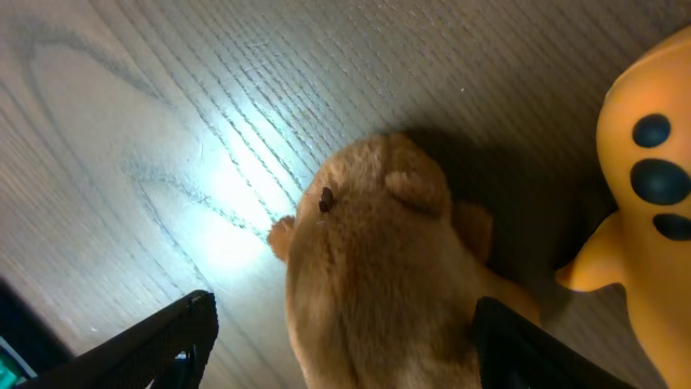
Question: Which of the brown toy at (387, 279) and the yellow toy at (634, 254) is closer to the fingertips of the robot arm? Reply in plain English.
Answer: The brown toy is closer.

